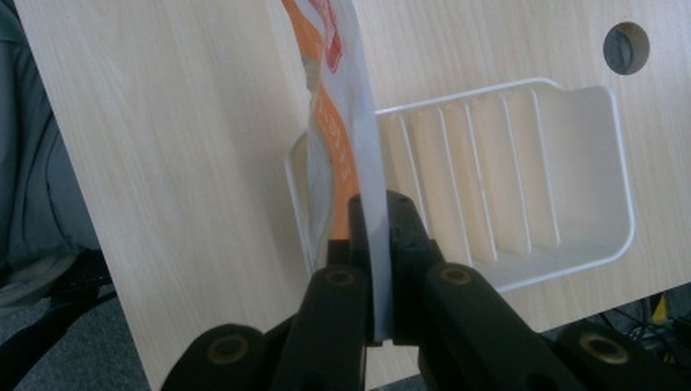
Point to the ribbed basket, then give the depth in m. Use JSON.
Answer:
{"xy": [523, 181], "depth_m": 0.280}

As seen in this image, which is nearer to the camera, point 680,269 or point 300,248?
point 300,248

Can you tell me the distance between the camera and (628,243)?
0.841 feet

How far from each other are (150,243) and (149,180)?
5.4 cm

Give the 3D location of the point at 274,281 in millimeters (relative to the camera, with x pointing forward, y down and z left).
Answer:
(315, 76, 62)

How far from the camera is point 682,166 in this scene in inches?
14.19

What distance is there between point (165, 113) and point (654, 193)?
1.561 feet

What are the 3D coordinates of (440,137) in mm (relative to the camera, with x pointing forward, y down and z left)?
(271, -44, -73)

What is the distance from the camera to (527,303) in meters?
0.355

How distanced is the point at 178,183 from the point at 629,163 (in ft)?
1.417

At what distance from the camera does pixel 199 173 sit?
302 millimetres

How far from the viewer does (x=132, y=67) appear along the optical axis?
0.291 meters

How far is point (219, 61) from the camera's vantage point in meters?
0.298

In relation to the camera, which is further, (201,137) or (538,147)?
(201,137)

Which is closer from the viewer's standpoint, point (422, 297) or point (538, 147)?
point (422, 297)

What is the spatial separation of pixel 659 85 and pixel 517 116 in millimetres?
200

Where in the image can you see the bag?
(343,123)

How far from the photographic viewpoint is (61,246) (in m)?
0.379

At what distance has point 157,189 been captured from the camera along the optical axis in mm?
299
